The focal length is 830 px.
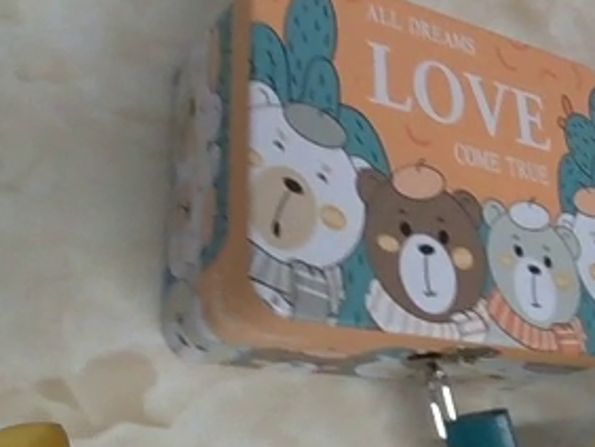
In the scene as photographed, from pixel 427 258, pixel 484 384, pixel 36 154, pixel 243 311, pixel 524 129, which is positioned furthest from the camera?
pixel 484 384

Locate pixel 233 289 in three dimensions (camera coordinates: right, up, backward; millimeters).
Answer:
(-18, -19, -241)

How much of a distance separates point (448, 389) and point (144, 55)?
0.175 m

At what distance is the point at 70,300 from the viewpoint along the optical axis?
284 mm

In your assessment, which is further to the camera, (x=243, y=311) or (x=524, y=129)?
(x=524, y=129)

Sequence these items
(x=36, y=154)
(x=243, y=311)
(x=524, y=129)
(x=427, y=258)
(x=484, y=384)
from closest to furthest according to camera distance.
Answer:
1. (x=243, y=311)
2. (x=427, y=258)
3. (x=36, y=154)
4. (x=524, y=129)
5. (x=484, y=384)

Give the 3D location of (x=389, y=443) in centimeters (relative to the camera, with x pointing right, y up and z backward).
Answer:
(3.6, -8.5, -32.6)

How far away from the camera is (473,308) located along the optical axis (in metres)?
0.272

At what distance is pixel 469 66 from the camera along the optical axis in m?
0.313

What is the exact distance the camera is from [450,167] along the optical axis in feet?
0.949

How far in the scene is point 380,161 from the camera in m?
0.275

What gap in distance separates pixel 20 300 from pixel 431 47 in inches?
6.69

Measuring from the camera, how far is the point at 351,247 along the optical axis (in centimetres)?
25.6

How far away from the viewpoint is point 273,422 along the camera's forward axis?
0.305 meters

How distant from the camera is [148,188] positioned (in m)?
0.312

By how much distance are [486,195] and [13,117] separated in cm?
17.0

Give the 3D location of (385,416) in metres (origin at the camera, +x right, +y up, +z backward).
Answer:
(0.034, -0.075, -0.329)

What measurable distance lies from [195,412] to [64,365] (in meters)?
0.048

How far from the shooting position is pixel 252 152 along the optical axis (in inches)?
9.83

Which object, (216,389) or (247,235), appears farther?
(216,389)

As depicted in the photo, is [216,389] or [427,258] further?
[216,389]

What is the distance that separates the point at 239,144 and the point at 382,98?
5.9 cm

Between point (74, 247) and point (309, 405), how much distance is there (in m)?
0.104
